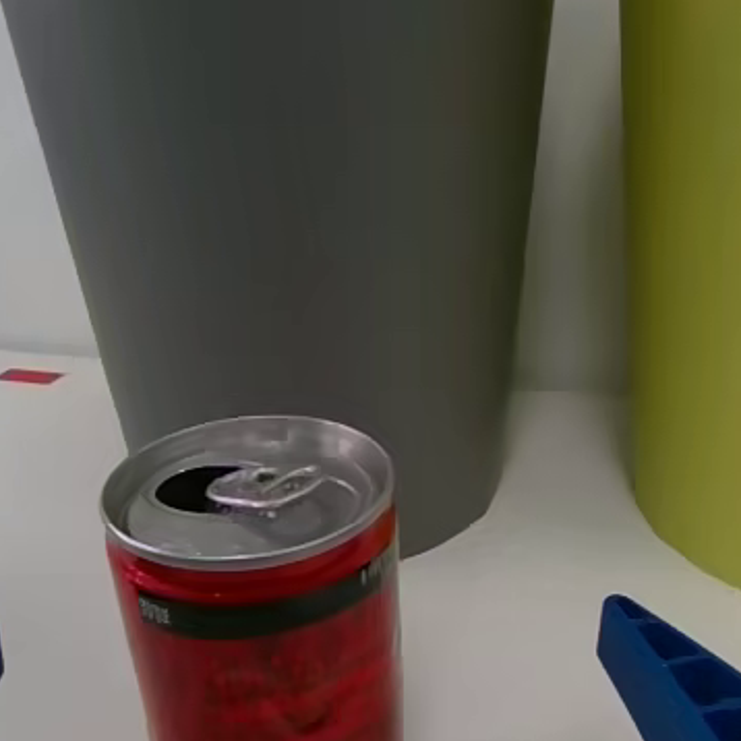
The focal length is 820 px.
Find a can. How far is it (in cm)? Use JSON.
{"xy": [265, 694], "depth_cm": 13.3}
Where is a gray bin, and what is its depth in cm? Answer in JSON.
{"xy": [274, 143], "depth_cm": 22.5}
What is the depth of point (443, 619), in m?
0.27
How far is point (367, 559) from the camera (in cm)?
13.2
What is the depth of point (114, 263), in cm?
26.3
